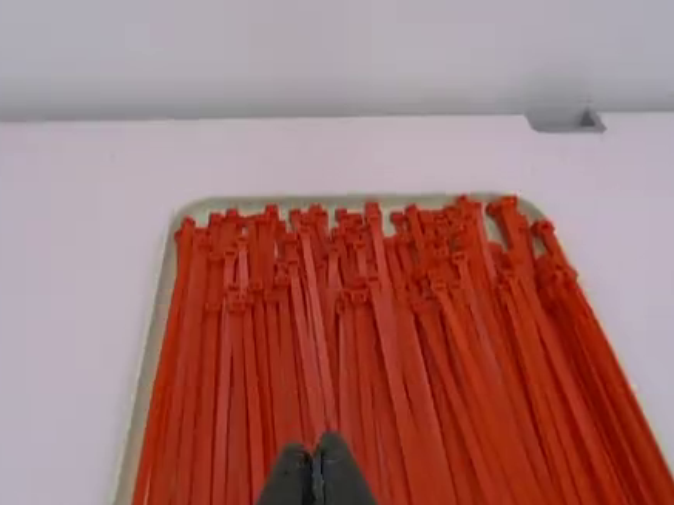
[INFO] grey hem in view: False
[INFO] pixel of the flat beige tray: (x=139, y=410)
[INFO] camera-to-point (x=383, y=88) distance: 551 mm
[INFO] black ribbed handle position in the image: No black ribbed handle visible
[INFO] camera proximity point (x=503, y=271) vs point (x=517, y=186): Point (x=503, y=271)
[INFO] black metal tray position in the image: Not in the image
